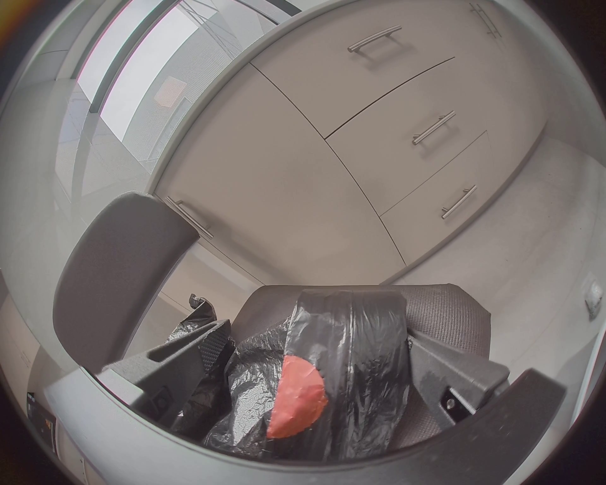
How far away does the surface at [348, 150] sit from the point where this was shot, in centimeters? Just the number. 29.8
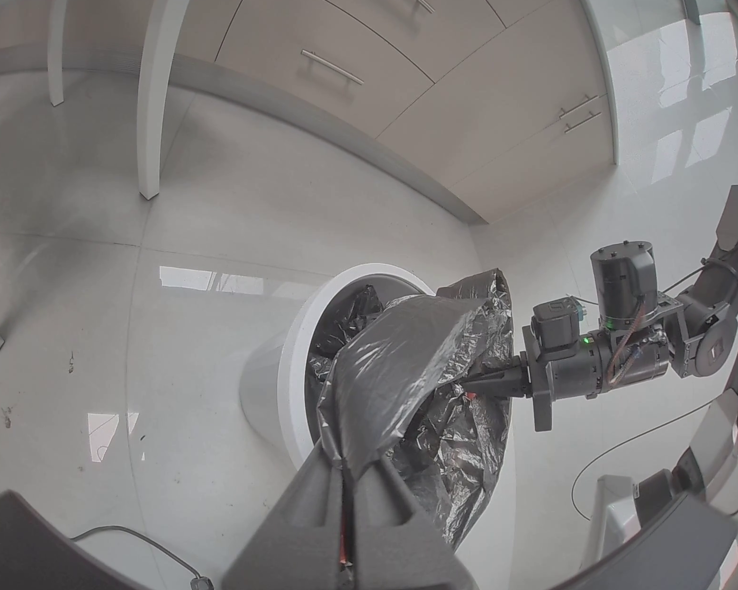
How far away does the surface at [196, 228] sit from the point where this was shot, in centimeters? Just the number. 34.1
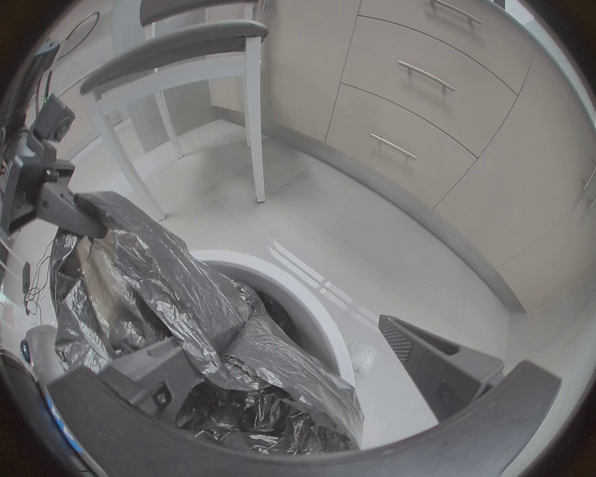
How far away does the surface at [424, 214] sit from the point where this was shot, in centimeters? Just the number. 50.8
